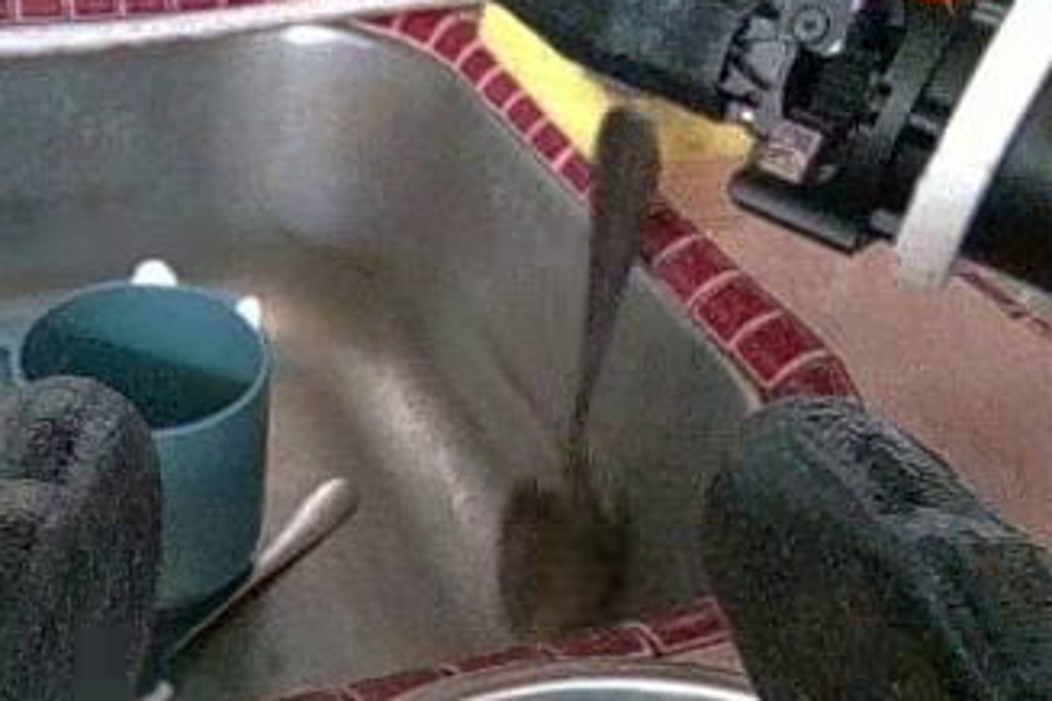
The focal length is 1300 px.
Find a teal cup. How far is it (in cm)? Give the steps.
Pixel: (178, 352)
Edge pixels: (77, 294), (257, 533)
Apparent size = sqrt((257 - 77)**2 + (533 - 294)**2) = 299 px
Actual size ~ 10.0 cm
Depth = focal length * actual size / apparent size = 1300 * 10.0 / 299 = 43.5 cm
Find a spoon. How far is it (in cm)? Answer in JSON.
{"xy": [564, 545], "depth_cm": 41.8}
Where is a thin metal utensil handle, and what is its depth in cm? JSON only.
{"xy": [628, 146], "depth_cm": 36.4}
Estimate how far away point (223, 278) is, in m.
0.538
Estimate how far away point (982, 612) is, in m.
0.072
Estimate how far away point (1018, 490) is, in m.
0.288
